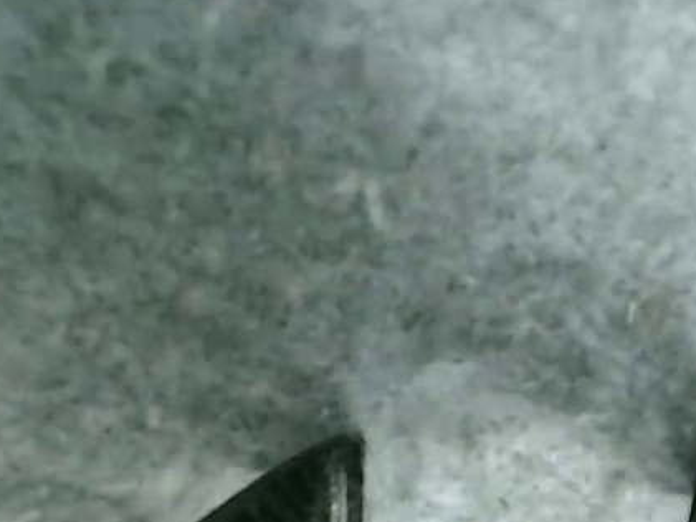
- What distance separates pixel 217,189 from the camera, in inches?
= 4.2
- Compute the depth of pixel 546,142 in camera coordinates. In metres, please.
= 0.101
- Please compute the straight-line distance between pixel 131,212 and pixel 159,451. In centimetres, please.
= 3.6
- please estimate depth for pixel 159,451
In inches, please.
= 4.5
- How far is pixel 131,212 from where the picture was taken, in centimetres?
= 10.7
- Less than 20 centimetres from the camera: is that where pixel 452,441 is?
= Yes
